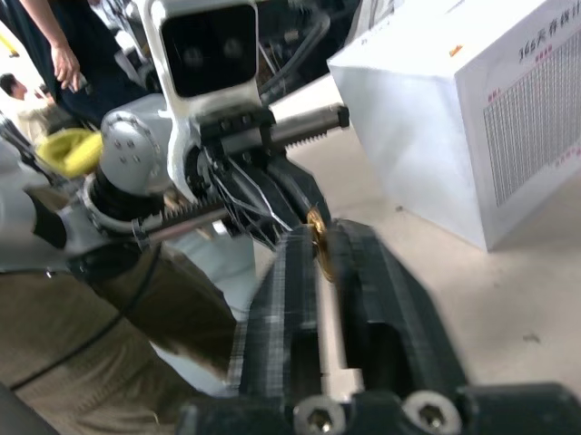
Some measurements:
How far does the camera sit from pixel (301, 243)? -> 86 mm or so.
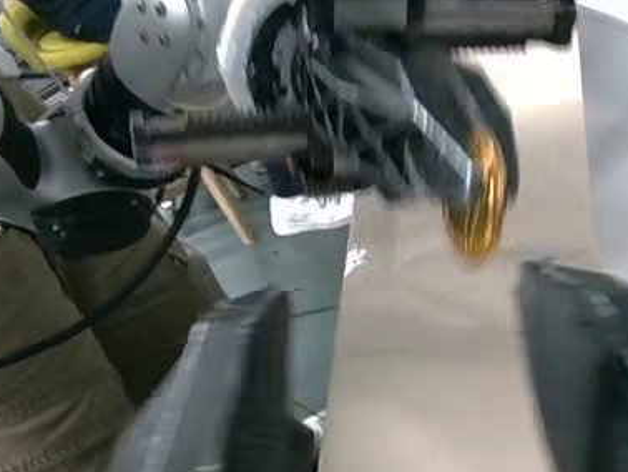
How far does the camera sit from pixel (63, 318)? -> 575 mm or so.
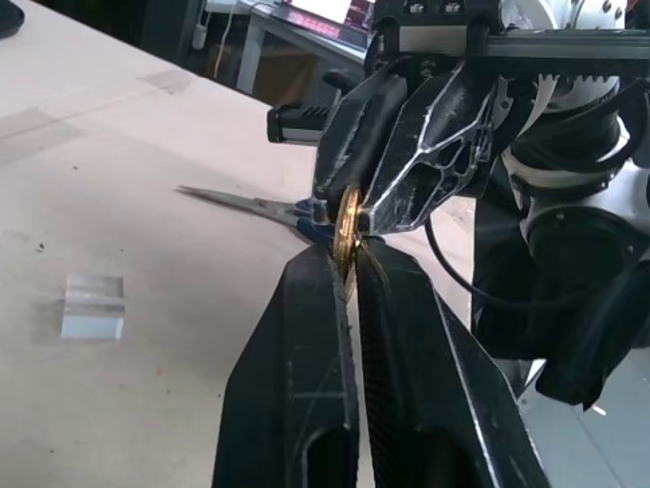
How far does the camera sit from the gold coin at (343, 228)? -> 96 mm or so.
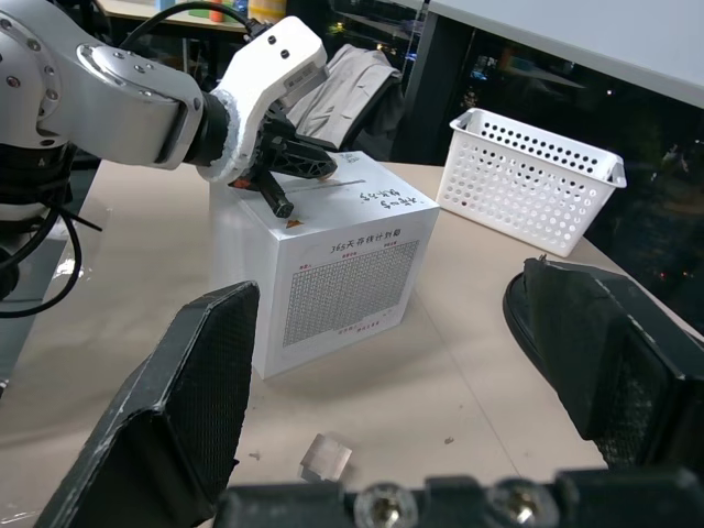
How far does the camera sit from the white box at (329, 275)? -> 334 mm or so.
